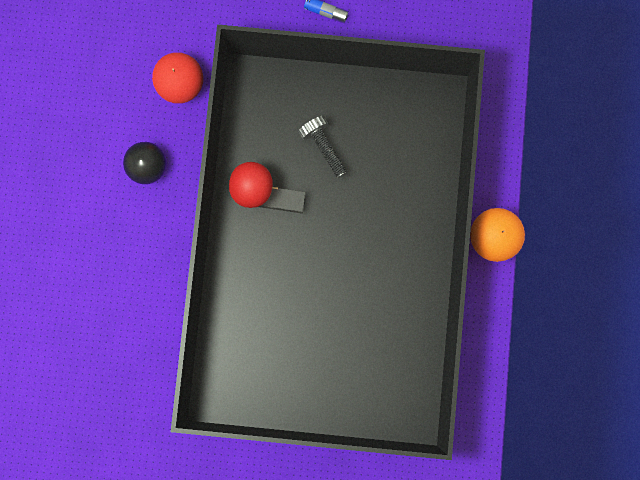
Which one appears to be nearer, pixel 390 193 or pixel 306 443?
pixel 306 443

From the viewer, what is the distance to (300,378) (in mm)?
1405

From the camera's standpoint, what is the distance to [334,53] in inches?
55.42

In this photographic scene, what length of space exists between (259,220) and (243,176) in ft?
0.349

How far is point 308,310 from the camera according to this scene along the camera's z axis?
1416 millimetres

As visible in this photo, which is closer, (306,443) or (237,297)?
(306,443)

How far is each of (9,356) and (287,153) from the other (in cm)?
54.0

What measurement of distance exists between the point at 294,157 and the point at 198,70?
0.662 ft

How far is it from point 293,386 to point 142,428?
24.3 cm

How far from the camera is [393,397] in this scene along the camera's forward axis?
1.402 metres

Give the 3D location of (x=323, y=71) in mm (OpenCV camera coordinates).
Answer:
(6, -272, 1457)

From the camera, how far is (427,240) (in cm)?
142.8

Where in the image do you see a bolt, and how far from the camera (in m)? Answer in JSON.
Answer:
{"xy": [323, 144], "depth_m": 1.414}

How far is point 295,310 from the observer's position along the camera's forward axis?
1.416 meters

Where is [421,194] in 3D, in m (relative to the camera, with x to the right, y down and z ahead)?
(0.161, -0.072, 1.436)

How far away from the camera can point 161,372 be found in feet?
4.622

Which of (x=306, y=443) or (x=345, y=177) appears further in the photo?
(x=345, y=177)

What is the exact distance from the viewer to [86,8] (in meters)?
1.472

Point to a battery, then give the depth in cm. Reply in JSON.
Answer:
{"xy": [326, 10], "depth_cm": 145.1}
